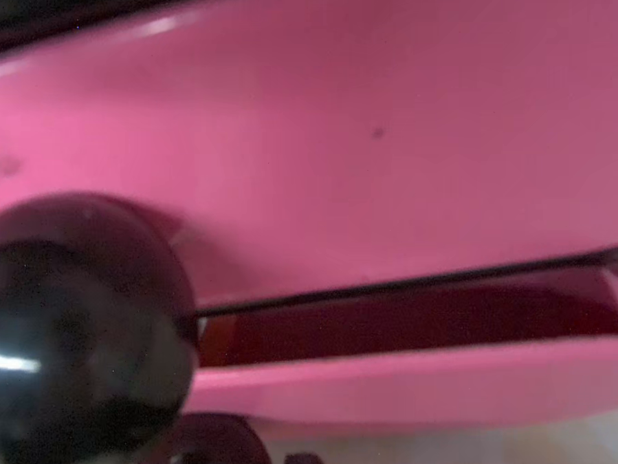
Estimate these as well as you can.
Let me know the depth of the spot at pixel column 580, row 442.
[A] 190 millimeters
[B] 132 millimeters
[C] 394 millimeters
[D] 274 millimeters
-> [B]
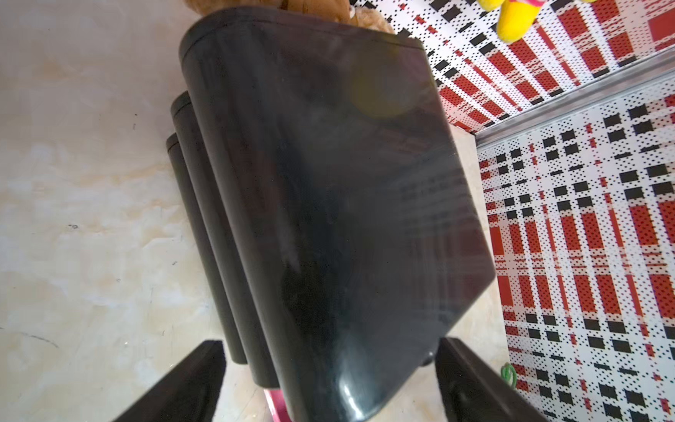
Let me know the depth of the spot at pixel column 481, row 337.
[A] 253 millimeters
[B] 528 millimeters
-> [B]
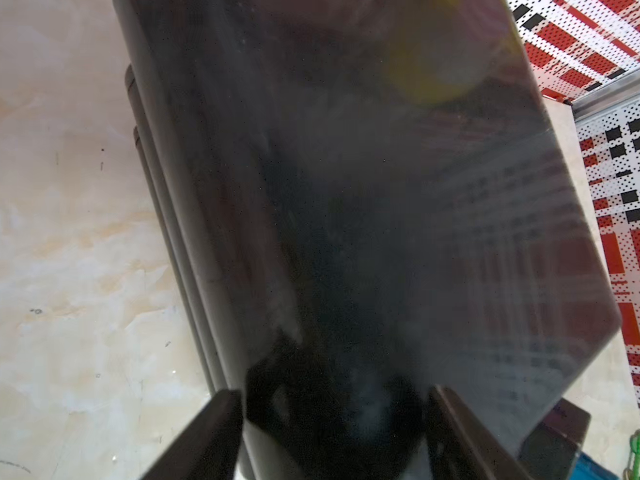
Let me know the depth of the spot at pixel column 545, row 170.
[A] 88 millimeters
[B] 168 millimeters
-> [B]
